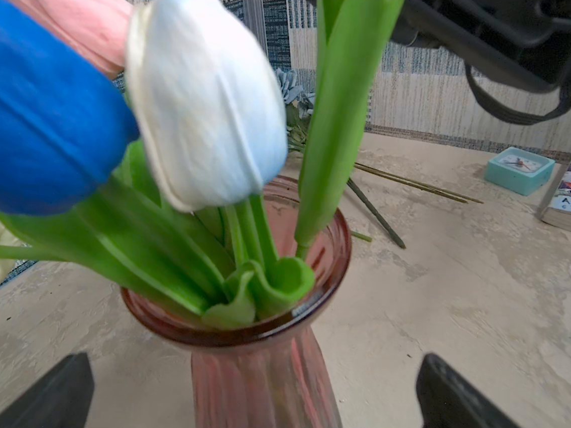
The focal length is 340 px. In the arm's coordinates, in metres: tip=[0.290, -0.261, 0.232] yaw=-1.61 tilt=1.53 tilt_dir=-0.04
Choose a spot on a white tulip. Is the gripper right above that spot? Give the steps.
White tulip: at (200, 78)
Where the gripper would land: (247, 374)
Error right in the picture ≈ 0.003 m
Error up in the picture ≈ 0.003 m
Picture right, in the arm's axes = (cos(yaw), sin(yaw)) = (cos(-1.61), sin(-1.61)) = (-0.039, -0.999)
Picture up, in the arm's axes = (-sin(yaw), cos(yaw)) = (0.999, -0.039)
Move = error right × picture right + error up × picture up = 0.003 × (-0.039, -0.999) + 0.003 × (0.999, -0.039) = (0.003, -0.003) m
Target = tip + move = (0.290, -0.261) + (0.003, -0.003) = (0.293, -0.264) m
Distance to move = √(0.003² + (-0.003)²) = 0.004 m
Lined up (within 0.02 m)? 0.004 < 0.02, so yes
